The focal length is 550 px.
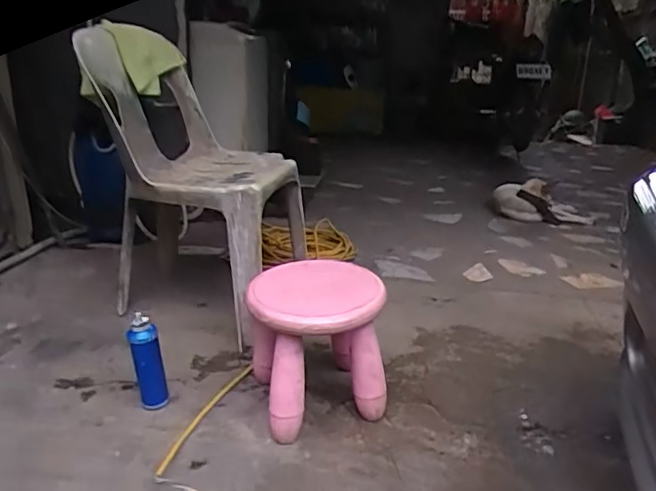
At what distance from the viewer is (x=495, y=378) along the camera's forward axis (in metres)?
1.319

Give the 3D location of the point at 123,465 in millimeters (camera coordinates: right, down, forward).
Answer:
(-410, 442, 1106)

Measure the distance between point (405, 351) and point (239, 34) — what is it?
1.875 meters

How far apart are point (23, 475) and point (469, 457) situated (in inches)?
35.65

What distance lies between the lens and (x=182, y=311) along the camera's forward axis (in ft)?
5.630

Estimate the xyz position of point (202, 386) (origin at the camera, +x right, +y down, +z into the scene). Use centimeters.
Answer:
(-30.4, 34.2, 133.8)

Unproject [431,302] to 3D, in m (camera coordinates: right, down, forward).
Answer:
(0.315, 0.174, 1.679)

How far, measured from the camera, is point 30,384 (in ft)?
4.459

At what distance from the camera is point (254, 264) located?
1.445 meters

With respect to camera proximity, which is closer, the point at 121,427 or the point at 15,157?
the point at 121,427

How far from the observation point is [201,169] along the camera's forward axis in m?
1.721

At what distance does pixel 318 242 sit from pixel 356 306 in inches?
44.87

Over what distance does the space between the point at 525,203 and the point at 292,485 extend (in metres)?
1.970

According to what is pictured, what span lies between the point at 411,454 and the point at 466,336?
19.87 inches

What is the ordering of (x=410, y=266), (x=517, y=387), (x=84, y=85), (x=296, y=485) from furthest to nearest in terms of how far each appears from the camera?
(x=410, y=266)
(x=84, y=85)
(x=517, y=387)
(x=296, y=485)

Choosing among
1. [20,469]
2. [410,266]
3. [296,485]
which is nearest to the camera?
[296,485]

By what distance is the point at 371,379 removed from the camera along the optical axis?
3.703 feet

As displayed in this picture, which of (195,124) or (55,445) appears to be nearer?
(55,445)

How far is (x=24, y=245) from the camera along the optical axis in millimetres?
2067

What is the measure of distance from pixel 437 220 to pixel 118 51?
5.302ft

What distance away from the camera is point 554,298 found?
1701 mm

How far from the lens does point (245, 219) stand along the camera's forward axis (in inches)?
55.50

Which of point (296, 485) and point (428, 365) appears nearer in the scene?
point (296, 485)
